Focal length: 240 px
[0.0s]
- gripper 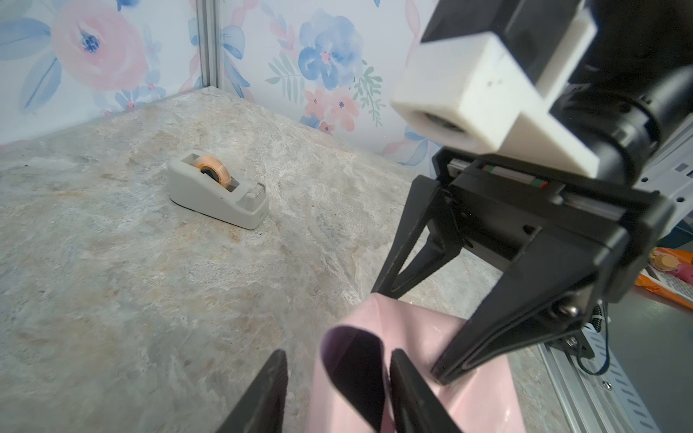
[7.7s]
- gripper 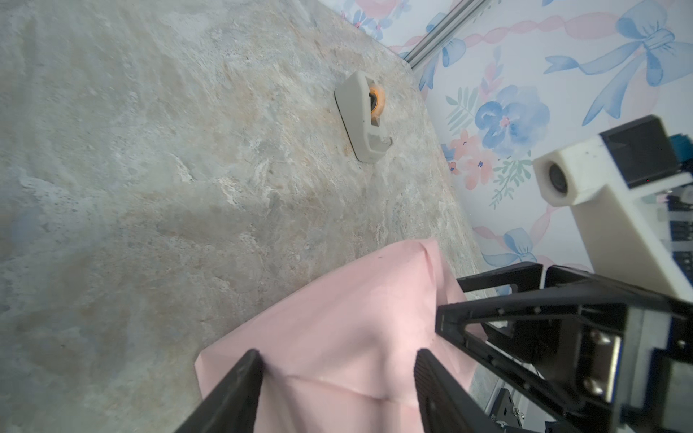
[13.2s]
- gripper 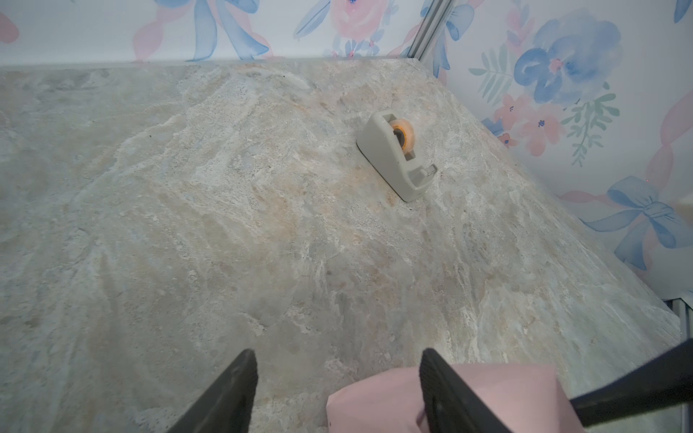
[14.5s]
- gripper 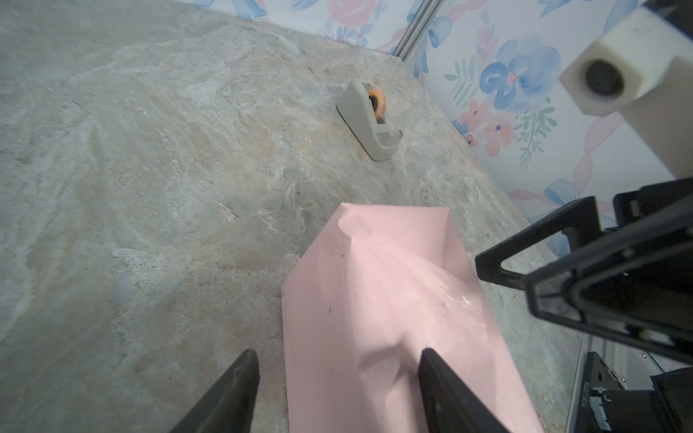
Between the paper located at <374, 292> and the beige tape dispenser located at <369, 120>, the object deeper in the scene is the beige tape dispenser.
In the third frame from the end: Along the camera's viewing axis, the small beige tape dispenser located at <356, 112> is 35.9 centimeters out.
